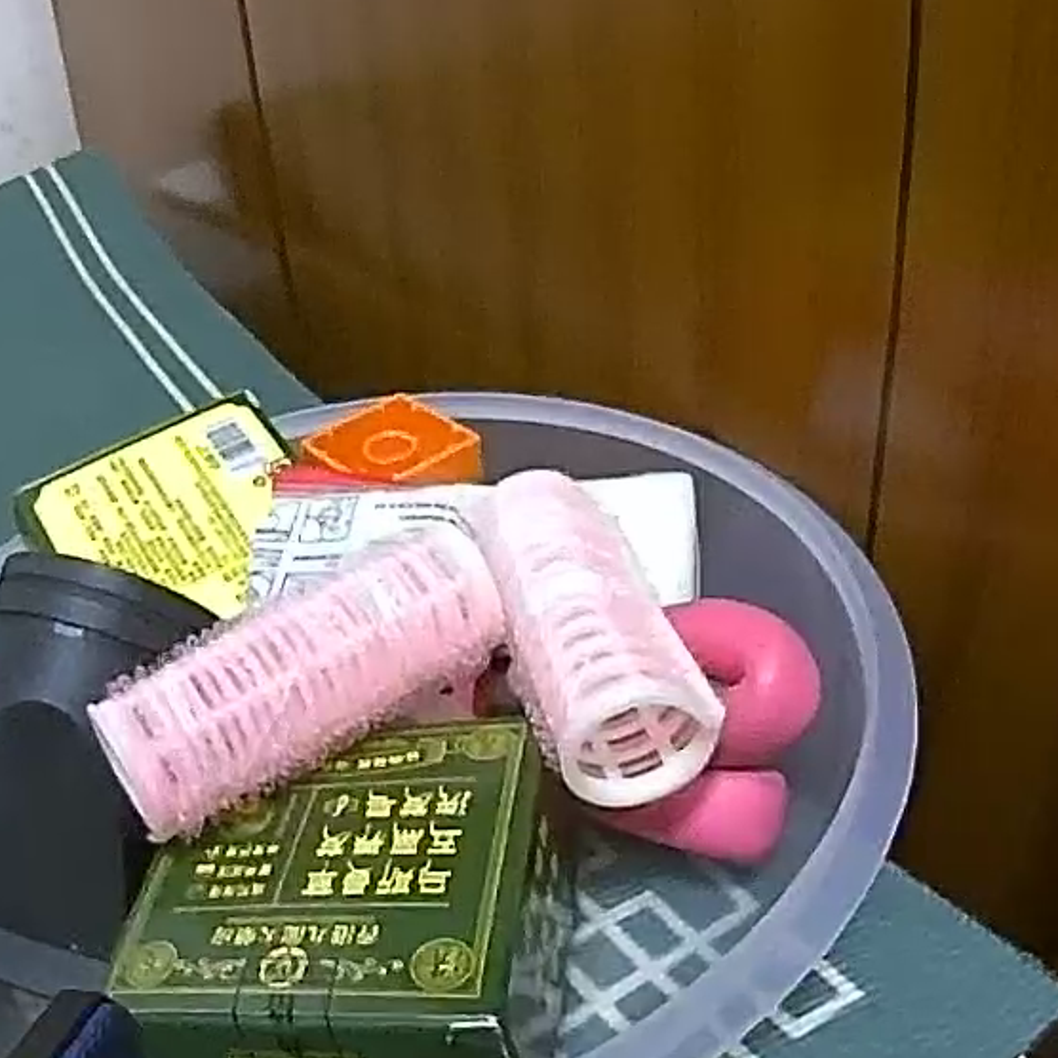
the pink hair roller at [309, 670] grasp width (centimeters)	2.6
